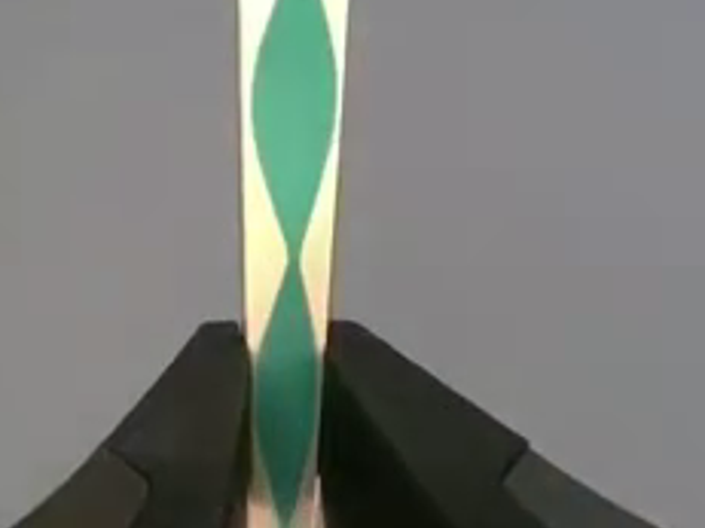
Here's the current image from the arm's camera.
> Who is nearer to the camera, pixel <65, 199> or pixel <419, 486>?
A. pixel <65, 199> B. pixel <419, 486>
B
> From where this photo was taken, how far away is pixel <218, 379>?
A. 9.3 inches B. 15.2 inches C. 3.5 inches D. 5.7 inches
C
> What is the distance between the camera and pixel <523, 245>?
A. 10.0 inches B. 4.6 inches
A
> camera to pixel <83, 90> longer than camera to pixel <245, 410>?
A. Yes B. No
A
